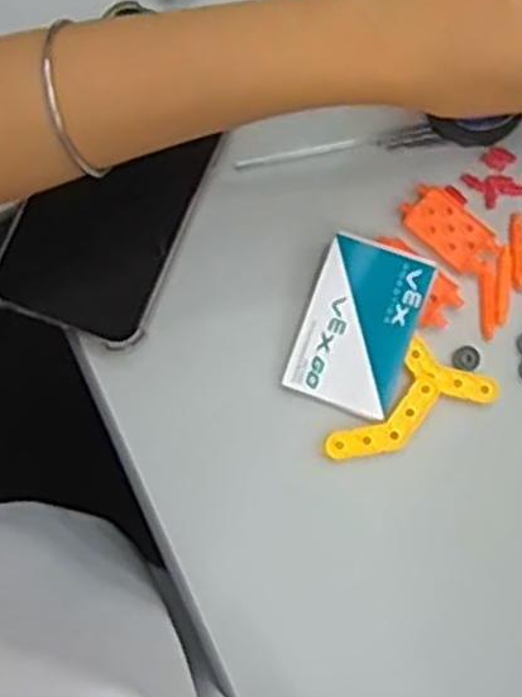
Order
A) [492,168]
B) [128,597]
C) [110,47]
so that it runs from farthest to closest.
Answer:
[492,168] → [128,597] → [110,47]

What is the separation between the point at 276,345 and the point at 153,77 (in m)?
0.142

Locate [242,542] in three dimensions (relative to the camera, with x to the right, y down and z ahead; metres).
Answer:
(-0.008, 0.087, 0.425)

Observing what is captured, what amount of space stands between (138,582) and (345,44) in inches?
10.08

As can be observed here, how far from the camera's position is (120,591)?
0.404 metres

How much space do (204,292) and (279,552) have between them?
0.411ft

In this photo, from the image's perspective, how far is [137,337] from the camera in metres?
0.441

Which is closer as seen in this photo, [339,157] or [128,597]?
[128,597]

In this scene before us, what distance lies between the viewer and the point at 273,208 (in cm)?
44.7

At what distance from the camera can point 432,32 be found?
35.9 centimetres

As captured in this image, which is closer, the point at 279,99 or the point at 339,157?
the point at 279,99

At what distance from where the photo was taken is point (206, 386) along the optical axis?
0.437 meters

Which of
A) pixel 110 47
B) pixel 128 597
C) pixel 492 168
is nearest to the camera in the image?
pixel 110 47

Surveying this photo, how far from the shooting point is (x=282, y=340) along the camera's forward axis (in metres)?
0.434

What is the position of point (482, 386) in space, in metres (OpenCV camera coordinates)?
(0.103, 0.017, 0.426)

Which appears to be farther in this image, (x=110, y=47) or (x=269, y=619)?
(x=269, y=619)

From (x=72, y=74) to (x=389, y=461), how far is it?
218 mm

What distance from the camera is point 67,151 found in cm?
36.6

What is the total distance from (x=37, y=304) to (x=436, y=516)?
0.692 feet

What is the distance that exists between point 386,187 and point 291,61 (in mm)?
109

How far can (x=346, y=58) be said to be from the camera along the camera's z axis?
14.05 inches

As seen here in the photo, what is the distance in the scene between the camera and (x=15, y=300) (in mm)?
442

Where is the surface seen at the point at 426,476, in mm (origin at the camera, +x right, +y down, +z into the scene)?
(76, 58, 423)
